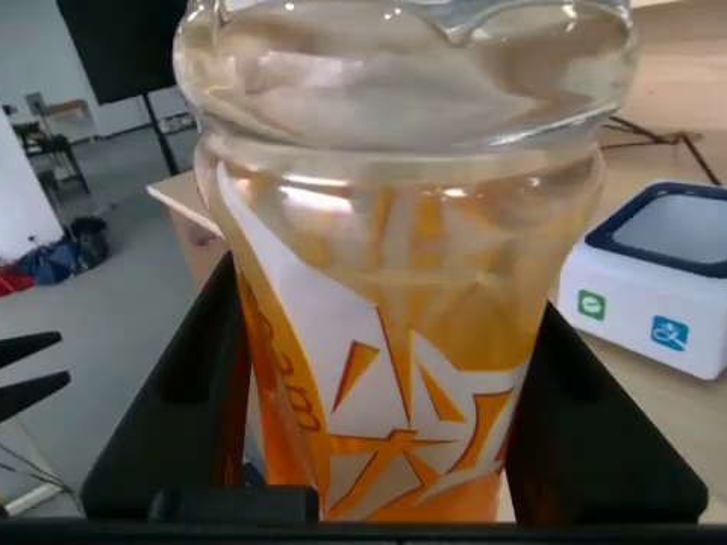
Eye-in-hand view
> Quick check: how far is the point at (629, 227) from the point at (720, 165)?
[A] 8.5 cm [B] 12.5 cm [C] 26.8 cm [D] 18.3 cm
[C]
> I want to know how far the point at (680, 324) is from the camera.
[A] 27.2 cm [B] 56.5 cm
[A]
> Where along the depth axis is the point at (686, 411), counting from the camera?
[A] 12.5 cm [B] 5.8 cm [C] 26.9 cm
[C]
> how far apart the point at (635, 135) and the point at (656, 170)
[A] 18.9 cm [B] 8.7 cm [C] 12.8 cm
[C]
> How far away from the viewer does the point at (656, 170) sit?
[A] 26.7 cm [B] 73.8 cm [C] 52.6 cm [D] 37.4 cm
[C]
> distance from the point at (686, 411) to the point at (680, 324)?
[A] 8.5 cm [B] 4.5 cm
[B]
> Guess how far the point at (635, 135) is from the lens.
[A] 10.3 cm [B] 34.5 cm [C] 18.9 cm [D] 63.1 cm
[D]
